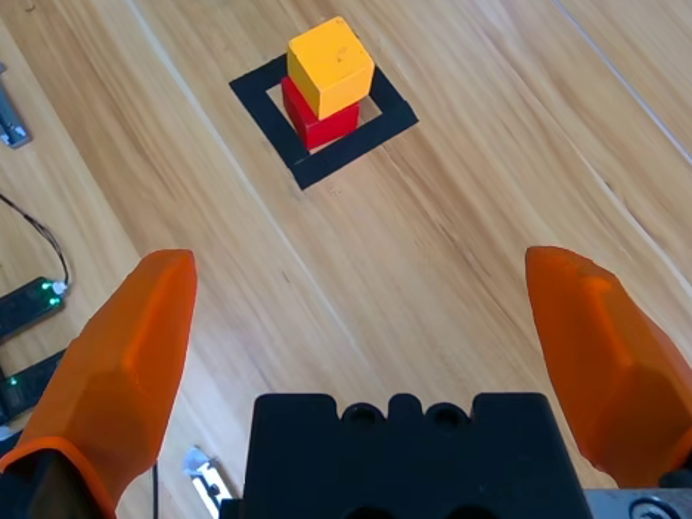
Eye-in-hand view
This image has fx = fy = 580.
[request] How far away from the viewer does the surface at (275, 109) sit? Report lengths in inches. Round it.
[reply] I'd estimate 17in.
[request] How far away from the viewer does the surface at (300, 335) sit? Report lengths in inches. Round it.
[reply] I'd estimate 15in.
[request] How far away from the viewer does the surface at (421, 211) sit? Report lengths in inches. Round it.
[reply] I'd estimate 16in.
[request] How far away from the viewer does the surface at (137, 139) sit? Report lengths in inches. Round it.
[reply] I'd estimate 16in.
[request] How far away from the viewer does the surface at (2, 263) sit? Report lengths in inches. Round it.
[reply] I'd estimate 15in.
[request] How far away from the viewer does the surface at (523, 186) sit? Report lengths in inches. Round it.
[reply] I'd estimate 17in.
